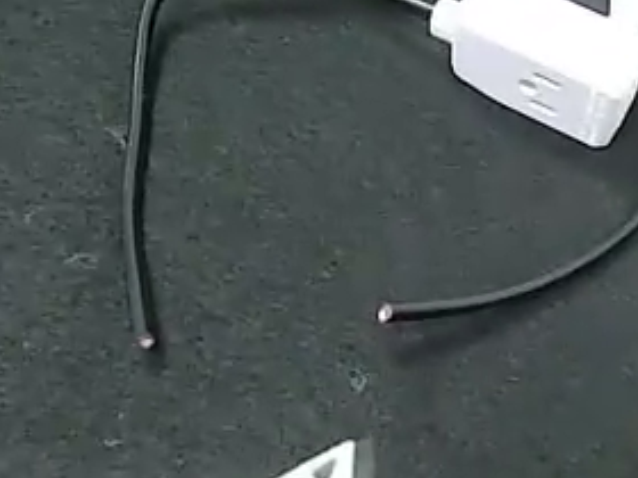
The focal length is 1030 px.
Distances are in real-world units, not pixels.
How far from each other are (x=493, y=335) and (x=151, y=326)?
7.4cm

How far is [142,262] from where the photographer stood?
22.8 cm

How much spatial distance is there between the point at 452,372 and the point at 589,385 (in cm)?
3.1

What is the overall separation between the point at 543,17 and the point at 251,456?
0.134 meters

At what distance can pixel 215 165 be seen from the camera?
0.249 m

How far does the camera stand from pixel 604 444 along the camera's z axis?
0.215 m

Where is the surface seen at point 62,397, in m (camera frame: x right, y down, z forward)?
(-0.049, 0.031, 0.205)

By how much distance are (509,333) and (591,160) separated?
0.065 m

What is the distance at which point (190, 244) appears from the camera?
0.765 feet

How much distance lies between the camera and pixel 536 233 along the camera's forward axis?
0.251 metres

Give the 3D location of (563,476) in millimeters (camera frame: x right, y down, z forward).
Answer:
(51, 49, 209)

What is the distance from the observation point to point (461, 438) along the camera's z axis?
0.693ft

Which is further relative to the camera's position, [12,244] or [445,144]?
[445,144]

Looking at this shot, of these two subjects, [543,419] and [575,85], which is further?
[575,85]

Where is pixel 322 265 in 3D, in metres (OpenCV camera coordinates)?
(0.001, 0.006, 0.235)

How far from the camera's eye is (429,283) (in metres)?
0.236

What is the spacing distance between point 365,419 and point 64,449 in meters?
0.058

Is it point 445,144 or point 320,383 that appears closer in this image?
point 320,383

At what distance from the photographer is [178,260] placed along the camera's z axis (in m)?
0.230

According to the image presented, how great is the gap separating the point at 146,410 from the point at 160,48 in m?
0.105

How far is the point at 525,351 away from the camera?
0.228 metres
